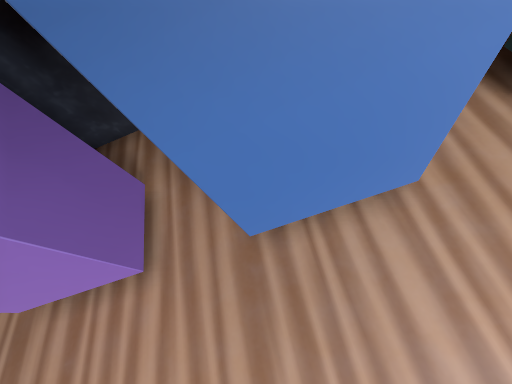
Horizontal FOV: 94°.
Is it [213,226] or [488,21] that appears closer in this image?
[488,21]

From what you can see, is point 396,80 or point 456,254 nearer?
point 396,80

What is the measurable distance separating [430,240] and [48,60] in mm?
731

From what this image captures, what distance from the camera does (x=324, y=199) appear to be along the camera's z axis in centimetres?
31.9

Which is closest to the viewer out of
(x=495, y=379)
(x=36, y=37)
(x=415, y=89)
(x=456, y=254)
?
(x=415, y=89)

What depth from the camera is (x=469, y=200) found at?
341 mm

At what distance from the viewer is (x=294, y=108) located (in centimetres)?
17.4

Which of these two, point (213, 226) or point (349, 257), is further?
point (213, 226)

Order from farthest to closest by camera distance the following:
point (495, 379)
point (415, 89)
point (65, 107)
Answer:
1. point (65, 107)
2. point (495, 379)
3. point (415, 89)

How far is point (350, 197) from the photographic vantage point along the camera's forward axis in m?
0.333

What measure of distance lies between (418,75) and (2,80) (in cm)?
69.8

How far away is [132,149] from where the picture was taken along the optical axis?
1.994ft

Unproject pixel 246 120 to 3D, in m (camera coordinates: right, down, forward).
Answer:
(-0.007, -0.052, 0.174)

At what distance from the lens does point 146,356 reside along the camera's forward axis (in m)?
0.368

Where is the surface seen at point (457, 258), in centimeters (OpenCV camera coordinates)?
(26.7, 8.8, 31.4)

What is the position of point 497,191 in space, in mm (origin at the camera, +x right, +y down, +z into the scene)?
(343, -1, 337)

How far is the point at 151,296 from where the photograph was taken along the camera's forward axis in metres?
0.411

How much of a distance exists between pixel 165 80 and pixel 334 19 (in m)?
0.099

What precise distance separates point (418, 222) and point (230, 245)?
294 mm

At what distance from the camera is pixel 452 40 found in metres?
0.156

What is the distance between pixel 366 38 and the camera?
142 millimetres

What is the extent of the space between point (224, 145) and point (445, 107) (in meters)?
0.201

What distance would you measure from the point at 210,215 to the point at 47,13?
1.221 ft
